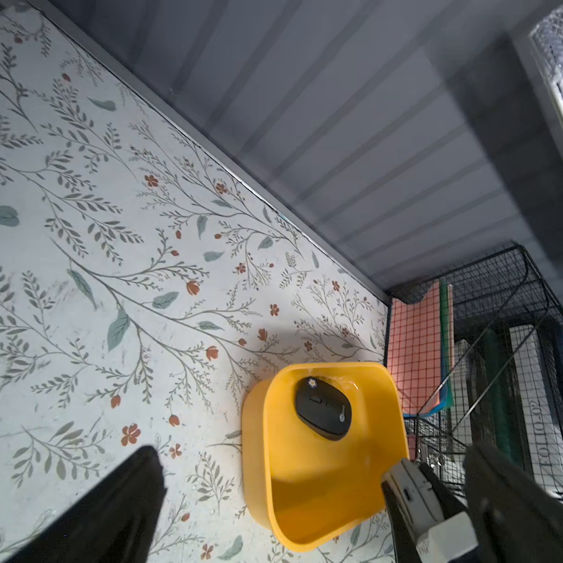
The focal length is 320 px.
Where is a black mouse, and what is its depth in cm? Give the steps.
Pixel: (322, 403)
Edge pixels: (297, 389), (349, 427)
Span in pixels = √((349 − 297)² + (427 − 389)²) = 64 px
Real span ≈ 8.9 cm
Depth = focal length × real span ÷ span in pixels = 320 × 8.9 ÷ 64 = 44.5 cm
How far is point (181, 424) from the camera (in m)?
0.317
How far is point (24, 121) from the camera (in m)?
0.301
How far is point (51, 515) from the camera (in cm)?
23.7
